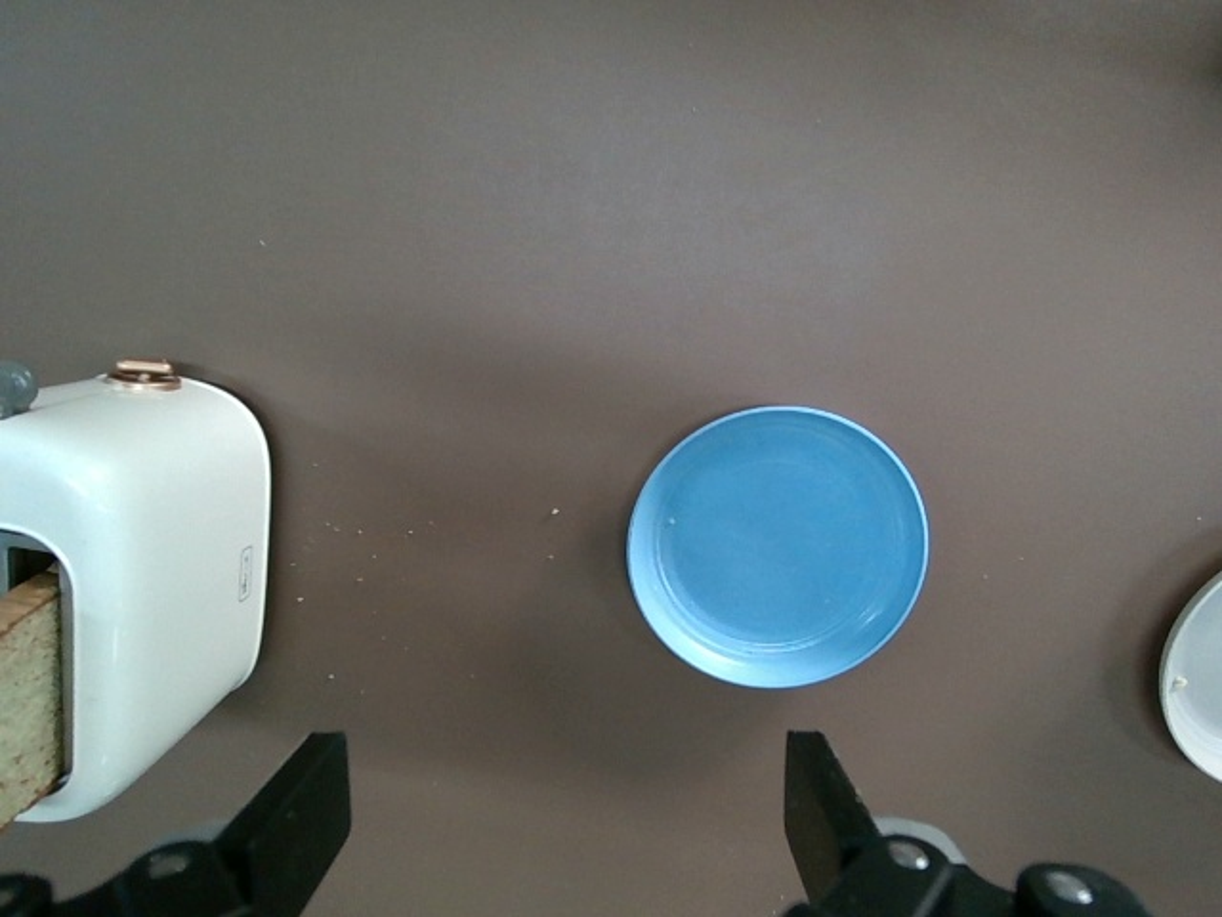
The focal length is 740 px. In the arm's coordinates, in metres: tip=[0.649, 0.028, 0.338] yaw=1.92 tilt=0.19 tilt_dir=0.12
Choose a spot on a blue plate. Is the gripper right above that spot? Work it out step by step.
Blue plate: at (778, 533)
Going straight down, the gripper lands at: (623, 421)
Offset right in the picture ≈ 0.104 m
Offset up in the picture ≈ -0.078 m
Picture right, in the arm's axes = (cos(yaw), sin(yaw)) = (cos(1.92), sin(1.92)) = (-0.342, 0.940)
Picture up, in the arm's axes = (-sin(yaw), cos(yaw)) = (-0.940, -0.342)
Move = offset right × picture right + offset up × picture up = 0.104 × (-0.342, 0.940) + (-0.078) × (-0.940, -0.342) = (0.038, 0.124) m
Goal = tip + move = (0.649, 0.028) + (0.038, 0.124) = (0.687, 0.152) m
Length of the move = √(0.038² + 0.124²) = 0.130 m
Lined up (within 0.02 m)? 0.130 ≥ 0.02, so no
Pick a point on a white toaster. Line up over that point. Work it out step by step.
White toaster: at (134, 469)
Going straight down, the gripper lands at: (623, 421)
Offset right in the picture ≈ -0.244 m
Offset up in the picture ≈ 0.008 m (as if seen from straight overhead; perspective puts the point's pixel below the landing spot)
Picture right, in the arm's axes = (cos(yaw), sin(yaw)) = (cos(1.92), sin(1.92)) = (-0.342, 0.940)
Picture up, in the arm's axes = (-sin(yaw), cos(yaw)) = (-0.940, -0.342)
Move = offset right × picture right + offset up × picture up = -0.244 × (-0.342, 0.940) + 0.008 × (-0.940, -0.342) = (0.076, -0.232) m
Goal = tip + move = (0.649, 0.028) + (0.076, -0.232) = (0.725, -0.204) m
Length of the move = √(0.076² + (-0.232)²) = 0.244 m
Lined up before the move (within 0.02 m)? 0.244 ≥ 0.02, so no
